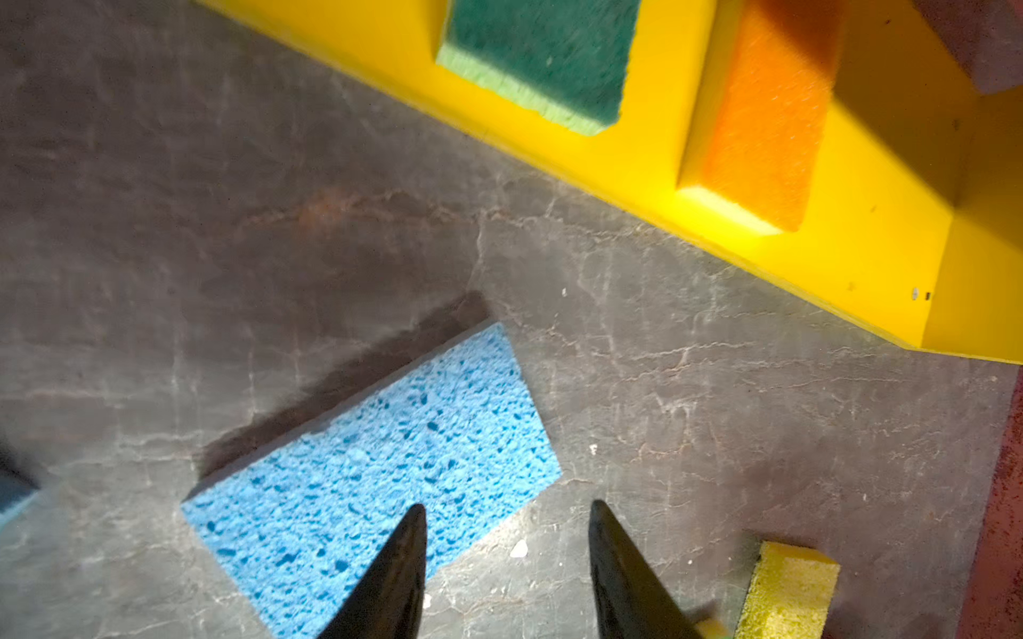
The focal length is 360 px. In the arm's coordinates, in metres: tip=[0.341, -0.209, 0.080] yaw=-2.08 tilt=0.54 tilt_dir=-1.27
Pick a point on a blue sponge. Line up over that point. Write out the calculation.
Blue sponge: at (376, 470)
Where the gripper would land: (451, 442)
Offset right in the picture ≈ -0.029 m
Offset up in the picture ≈ -0.006 m
Picture right, in the arm's axes = (cos(yaw), sin(yaw)) = (cos(-2.08), sin(-2.08)) = (-0.487, -0.873)
Picture up, in the arm's axes = (-sin(yaw), cos(yaw)) = (0.873, -0.487)
Move = offset right * picture right + offset up * picture up = -0.029 * (-0.487, -0.873) + (-0.006) * (0.873, -0.487) = (0.009, 0.028) m
New position = tip + move = (0.341, -0.209) + (0.009, 0.028) = (0.350, -0.181) m
Length of the move = sqrt(0.009^2 + 0.028^2) = 0.029 m
Lined up to begin with (within 0.02 m)? 0.029 >= 0.02, so no
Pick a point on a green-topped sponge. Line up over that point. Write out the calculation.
Green-topped sponge: at (542, 55)
Where the gripper would land: (451, 442)
Offset right in the picture ≈ 0.030 m
Offset up in the picture ≈ 0.135 m
Picture right, in the arm's axes = (cos(yaw), sin(yaw)) = (cos(-2.08), sin(-2.08)) = (-0.487, -0.873)
Picture up, in the arm's axes = (-sin(yaw), cos(yaw)) = (0.873, -0.487)
Move = offset right * picture right + offset up * picture up = 0.030 * (-0.487, -0.873) + 0.135 * (0.873, -0.487) = (0.103, -0.092) m
New position = tip + move = (0.341, -0.209) + (0.103, -0.092) = (0.444, -0.301) m
Length of the move = sqrt(0.103^2 + (-0.092)^2) = 0.138 m
Lined up to begin with (within 0.02 m)? 0.138 >= 0.02, so no
